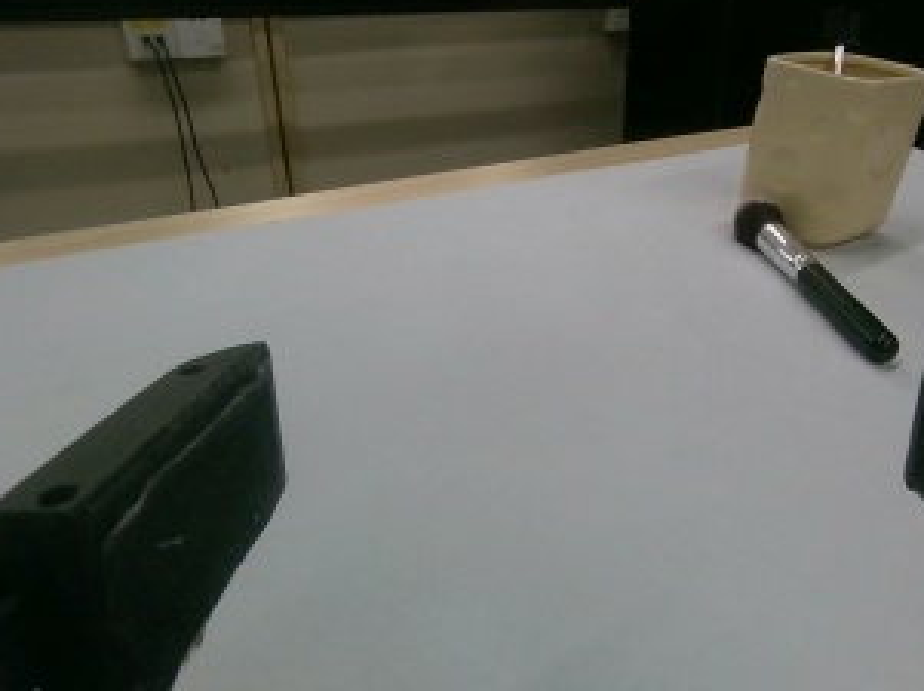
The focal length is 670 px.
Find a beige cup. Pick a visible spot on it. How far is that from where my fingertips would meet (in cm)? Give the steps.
Where the fingertips would meet: at (585, 367), depth ≈ 11.4 cm
Beige cup: at (833, 133), depth ≈ 40.1 cm
Forward = object depth - fingertip depth = 40.1 - 11.4 = 28.7 cm
Right of the fingertips ≈ 17.5 cm
Down from the fingertips ≈ -12.2 cm
Distance = √(forward² + right² + down²) = √(28.7² + 17.5² + (-12.2)²) = 35.8 cm
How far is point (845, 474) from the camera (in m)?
0.261
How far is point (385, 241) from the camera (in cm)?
42.4
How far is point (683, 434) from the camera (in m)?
0.276
